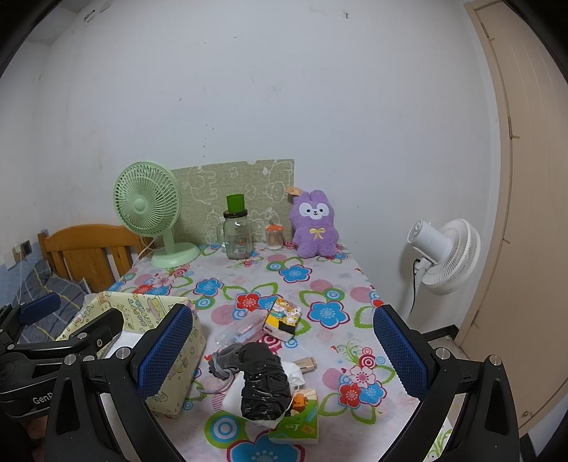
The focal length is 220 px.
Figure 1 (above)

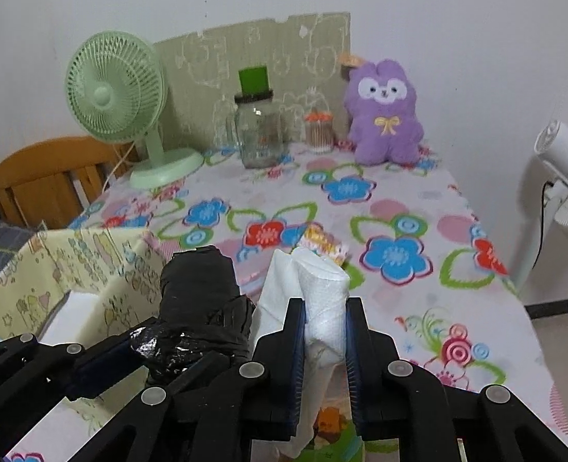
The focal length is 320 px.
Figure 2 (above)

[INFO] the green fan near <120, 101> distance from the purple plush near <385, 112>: 46 cm
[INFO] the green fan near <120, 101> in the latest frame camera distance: 46 cm
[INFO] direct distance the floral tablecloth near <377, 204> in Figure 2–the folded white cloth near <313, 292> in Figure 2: 34 cm
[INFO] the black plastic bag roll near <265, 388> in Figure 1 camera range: 19 cm
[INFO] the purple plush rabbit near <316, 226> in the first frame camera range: 63 cm
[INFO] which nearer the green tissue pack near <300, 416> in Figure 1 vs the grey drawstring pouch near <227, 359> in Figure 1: The green tissue pack
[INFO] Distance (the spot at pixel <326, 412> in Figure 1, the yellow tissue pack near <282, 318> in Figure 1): 17 cm
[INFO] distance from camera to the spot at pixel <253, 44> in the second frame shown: 58 cm
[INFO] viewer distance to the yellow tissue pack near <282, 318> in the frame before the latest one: 35 cm
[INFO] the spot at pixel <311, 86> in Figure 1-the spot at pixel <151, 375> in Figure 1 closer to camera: The spot at pixel <151, 375> in Figure 1
